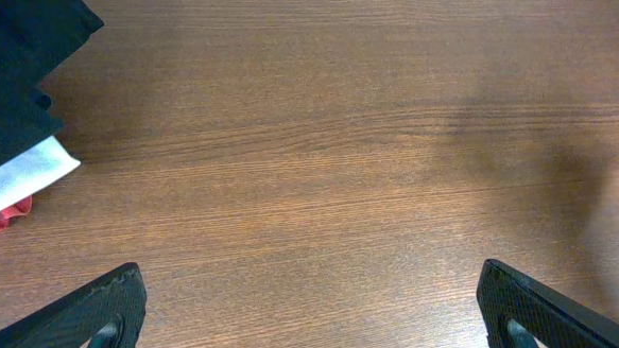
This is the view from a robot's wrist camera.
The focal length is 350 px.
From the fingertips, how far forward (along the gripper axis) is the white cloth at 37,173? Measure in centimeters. 19.8 centimeters
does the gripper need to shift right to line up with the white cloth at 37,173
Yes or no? no
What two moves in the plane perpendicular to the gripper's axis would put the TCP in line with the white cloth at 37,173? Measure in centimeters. left by 24.9 centimeters; down by 7.6 centimeters
